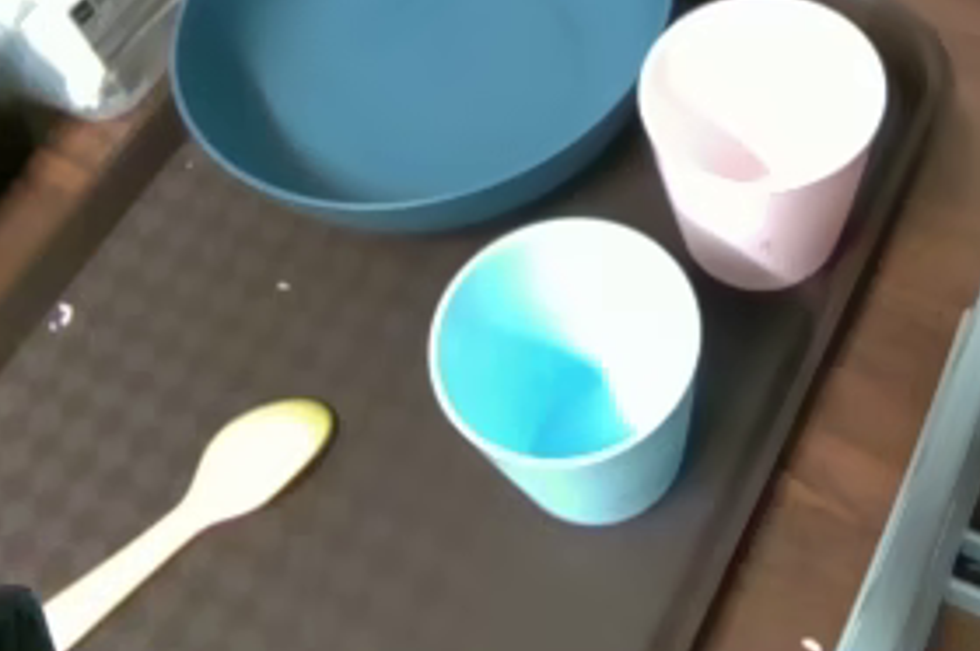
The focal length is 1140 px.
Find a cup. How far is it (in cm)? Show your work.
Pixel: (761, 75)
Edges: (637, 96), (858, 173)
Apparent span = √((858 - 637)² + (173 - 96)²) = 234 px
Real span ≈ 7.2 cm
Depth = focal length · real span / apparent span = 1140 · 7.2 / 234 = 35.1 cm
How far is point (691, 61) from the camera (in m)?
0.37
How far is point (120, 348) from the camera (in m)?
0.44
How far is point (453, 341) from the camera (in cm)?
32.6
